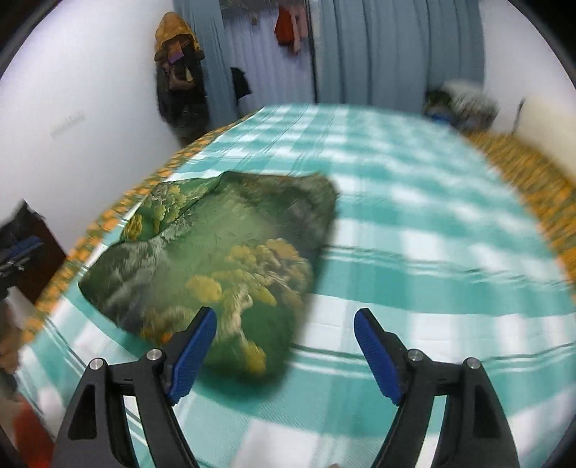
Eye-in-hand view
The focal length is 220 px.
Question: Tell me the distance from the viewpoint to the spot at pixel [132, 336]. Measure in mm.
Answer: ~247 mm

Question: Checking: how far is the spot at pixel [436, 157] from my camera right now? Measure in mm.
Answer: ~612 mm

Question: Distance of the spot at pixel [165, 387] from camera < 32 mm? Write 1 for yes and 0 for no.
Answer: 0

